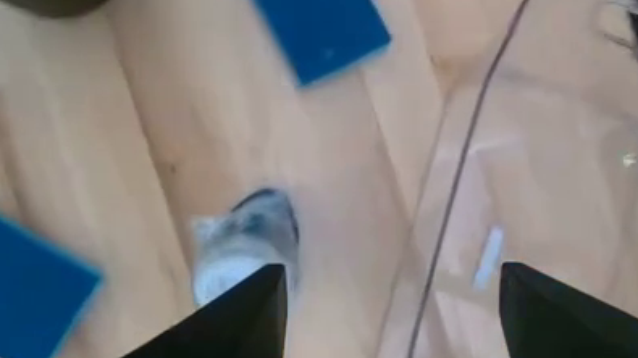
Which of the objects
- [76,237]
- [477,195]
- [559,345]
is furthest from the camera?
[477,195]

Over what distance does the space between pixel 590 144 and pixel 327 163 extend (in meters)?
0.182

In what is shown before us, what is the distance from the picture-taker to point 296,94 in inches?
12.96

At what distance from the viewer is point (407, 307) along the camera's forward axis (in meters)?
0.326

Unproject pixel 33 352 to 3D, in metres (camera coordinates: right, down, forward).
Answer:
(-0.156, 0.095, 0.290)

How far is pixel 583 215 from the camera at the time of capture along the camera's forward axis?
0.344 metres

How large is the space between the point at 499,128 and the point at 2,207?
306 millimetres

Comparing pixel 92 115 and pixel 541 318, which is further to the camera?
pixel 92 115

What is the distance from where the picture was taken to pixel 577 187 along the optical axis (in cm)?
34.4

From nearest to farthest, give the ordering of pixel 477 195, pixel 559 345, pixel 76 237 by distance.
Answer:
pixel 559 345 → pixel 76 237 → pixel 477 195

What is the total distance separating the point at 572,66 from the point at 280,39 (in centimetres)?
19.9

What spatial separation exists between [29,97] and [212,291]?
8.75 inches

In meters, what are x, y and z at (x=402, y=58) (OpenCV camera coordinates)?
(0.055, -0.077, 0.338)

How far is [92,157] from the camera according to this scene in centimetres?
31.4

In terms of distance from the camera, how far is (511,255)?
0.336m

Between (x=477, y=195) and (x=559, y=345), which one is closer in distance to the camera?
(x=559, y=345)

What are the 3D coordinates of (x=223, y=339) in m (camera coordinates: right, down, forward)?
(-0.013, 0.022, 0.072)

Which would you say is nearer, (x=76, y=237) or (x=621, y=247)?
(x=76, y=237)

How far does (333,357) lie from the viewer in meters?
0.320

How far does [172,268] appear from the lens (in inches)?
12.35

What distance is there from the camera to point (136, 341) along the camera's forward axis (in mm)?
309

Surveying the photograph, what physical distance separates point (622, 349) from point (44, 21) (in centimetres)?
34.1

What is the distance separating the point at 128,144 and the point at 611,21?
33.2 cm
